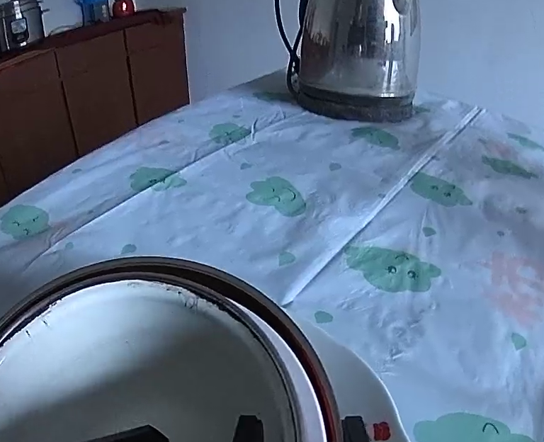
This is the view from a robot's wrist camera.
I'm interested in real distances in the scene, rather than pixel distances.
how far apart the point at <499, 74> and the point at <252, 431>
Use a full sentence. As the crow flies, the point at <499, 74> to the point at <252, 431> is 1769mm.
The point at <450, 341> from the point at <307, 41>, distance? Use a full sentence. Measured in 3D, the distance from the point at <450, 341> to the point at <307, 41> is 447mm.
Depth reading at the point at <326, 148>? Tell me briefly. The point at <326, 148> sits 452mm from the camera.
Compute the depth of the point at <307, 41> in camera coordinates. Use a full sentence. The point at <307, 41> has a depth from the camera of 549mm.
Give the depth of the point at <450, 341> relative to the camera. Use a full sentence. Looking through the camera, the point at <450, 341> is about 234mm away.
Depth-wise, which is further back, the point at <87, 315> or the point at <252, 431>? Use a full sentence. Measured from the camera, the farther of the point at <87, 315> and the point at <252, 431> is the point at <87, 315>.
